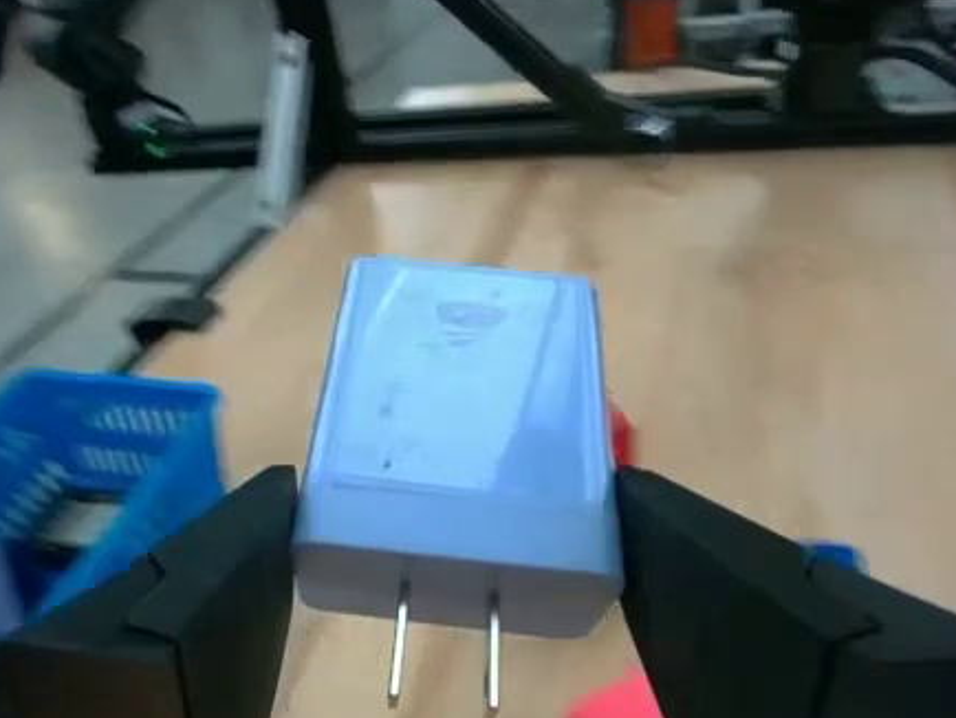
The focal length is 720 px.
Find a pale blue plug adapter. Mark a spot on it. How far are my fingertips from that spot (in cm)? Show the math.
Where the fingertips would meet: pixel (449, 490), depth ≈ 10.9 cm
Pale blue plug adapter: pixel (463, 443), depth ≈ 10.1 cm
Forward = object depth - fingertip depth = 10.1 - 10.9 = -0.8 cm
Right of the fingertips ≈ 0.1 cm
Down from the fingertips ≈ -0.8 cm
Distance = sqrt(forward^2 + right^2 + down^2) = sqrt((-0.8)^2 + 0.1^2 + (-0.8)^2) = 1.1 cm
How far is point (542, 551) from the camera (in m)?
0.09
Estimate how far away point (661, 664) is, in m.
0.09
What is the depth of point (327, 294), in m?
0.44
